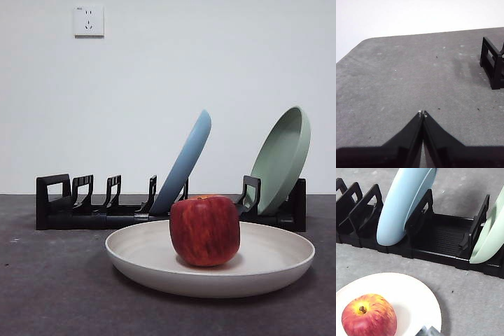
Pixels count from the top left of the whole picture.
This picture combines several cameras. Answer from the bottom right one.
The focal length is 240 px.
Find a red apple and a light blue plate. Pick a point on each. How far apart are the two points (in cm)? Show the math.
Red apple: pixel (369, 319), depth ≈ 30.9 cm
Light blue plate: pixel (405, 198), depth ≈ 33.1 cm
Offset in the image plane ≈ 17.0 cm
Depth offset = 33.1 - 30.9 = 2.2 cm
Total distance = sqrt(offset in the image plane^2 + depth offset^2) = sqrt(17.0^2 + 2.2^2) = 17.1 cm
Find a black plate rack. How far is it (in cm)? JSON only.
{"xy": [434, 240], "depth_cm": 47.1}
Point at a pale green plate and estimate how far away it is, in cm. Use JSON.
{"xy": [503, 211], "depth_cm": 27.3}
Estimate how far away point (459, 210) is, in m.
0.523
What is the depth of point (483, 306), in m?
0.373
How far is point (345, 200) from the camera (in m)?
0.505
